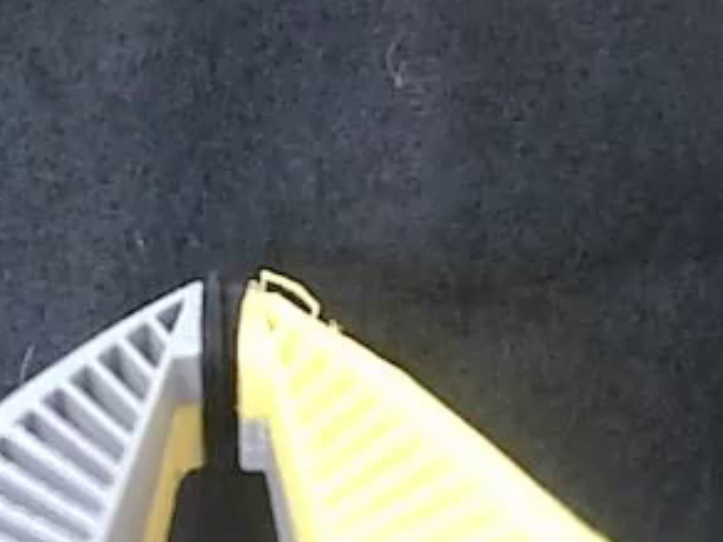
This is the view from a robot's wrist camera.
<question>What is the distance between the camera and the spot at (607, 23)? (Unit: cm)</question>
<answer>Around 12.9 cm.</answer>
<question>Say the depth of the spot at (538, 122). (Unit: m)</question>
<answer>Its depth is about 0.128 m.</answer>
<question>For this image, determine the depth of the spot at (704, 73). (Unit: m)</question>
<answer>About 0.129 m.</answer>
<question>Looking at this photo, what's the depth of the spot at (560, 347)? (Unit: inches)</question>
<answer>Maybe 5.1 in.</answer>
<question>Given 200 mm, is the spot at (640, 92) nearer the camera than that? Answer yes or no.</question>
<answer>Yes.</answer>
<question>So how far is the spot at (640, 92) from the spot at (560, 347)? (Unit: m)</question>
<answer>Roughly 0.030 m in a straight line.</answer>
